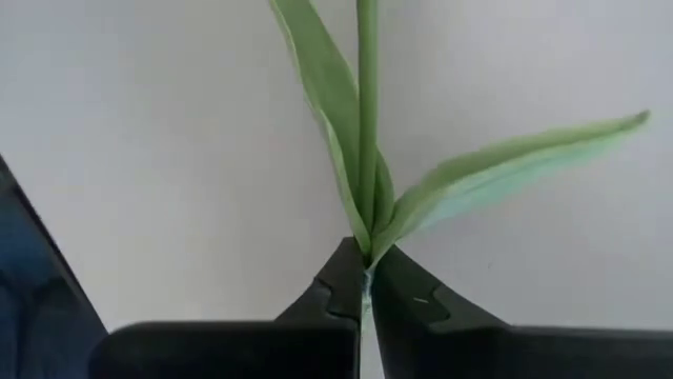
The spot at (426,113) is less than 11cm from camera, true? No.
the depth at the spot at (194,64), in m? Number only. 0.16
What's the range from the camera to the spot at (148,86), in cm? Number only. 17
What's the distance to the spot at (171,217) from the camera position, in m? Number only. 0.18
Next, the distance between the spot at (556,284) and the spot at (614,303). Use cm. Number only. 2
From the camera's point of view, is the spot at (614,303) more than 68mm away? Yes.
